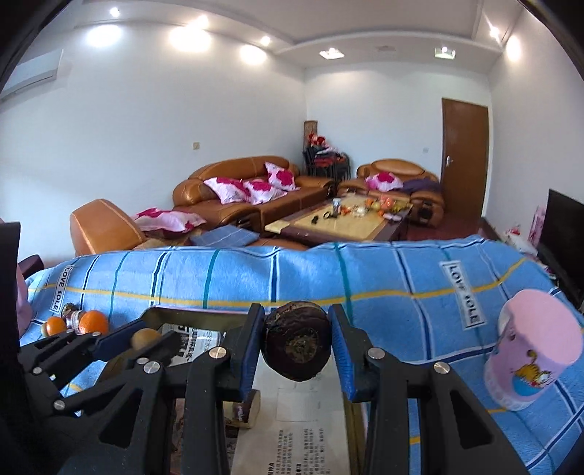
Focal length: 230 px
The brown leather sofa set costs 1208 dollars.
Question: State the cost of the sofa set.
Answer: 1208 dollars

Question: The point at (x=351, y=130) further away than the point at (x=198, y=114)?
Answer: Yes.

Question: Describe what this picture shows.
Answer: A black gripper holds a dark, round fruit above a bin on a table with a blue patterned cloth, with brown sofas and a wooden door in the room behind.

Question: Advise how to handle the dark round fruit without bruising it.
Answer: Grip gently and lower it slowly.

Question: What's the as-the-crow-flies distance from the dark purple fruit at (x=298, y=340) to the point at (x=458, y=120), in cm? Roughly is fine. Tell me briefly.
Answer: Somewhere around 434 centimeters.

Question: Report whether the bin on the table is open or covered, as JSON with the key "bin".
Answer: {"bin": "open"}

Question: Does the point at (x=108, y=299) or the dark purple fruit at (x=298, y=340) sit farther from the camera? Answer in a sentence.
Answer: The point at (x=108, y=299) sits farther back.

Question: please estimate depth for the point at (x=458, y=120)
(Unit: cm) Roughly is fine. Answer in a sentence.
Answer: The depth is 265 centimeters.

